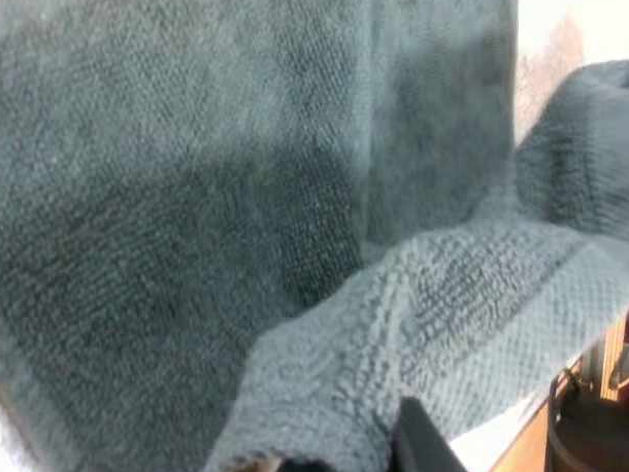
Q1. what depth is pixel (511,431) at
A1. about 0.394 m

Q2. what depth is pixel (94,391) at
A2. about 0.102 m

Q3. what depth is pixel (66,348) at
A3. about 0.097 m

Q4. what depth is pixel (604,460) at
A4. about 0.442 m

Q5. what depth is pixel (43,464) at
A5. about 0.116 m

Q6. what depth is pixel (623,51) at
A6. about 0.487 m

